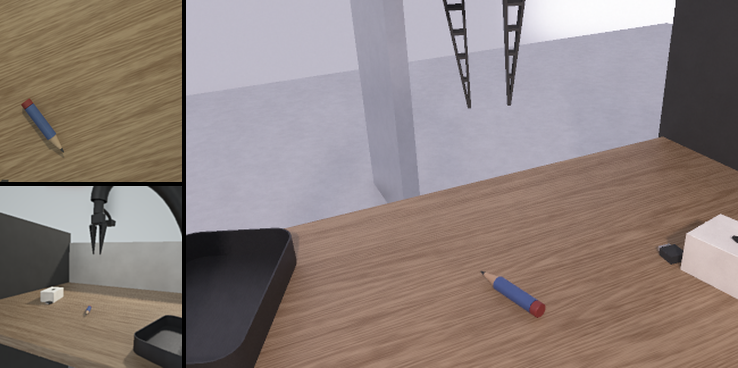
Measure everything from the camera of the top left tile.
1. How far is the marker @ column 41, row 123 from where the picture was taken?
13.9 in
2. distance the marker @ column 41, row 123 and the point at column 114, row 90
5.1 in
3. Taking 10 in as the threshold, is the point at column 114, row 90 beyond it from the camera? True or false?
true
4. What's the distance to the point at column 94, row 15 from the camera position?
14.5 in
